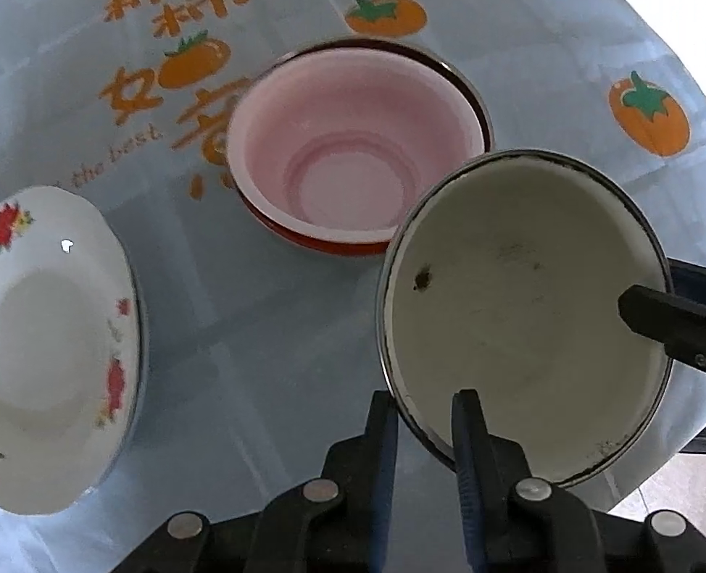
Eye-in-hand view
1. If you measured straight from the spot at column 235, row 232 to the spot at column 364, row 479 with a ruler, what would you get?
Just about 19.2 centimetres.
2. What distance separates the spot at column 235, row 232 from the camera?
Maybe 24.9 centimetres.
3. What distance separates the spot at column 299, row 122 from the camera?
Depth: 22.7 centimetres.
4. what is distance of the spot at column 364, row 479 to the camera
The camera is 8.5 centimetres from the spot at column 364, row 479.
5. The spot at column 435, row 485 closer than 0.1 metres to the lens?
no
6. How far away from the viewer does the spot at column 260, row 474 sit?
It's roughly 21.5 centimetres from the lens.
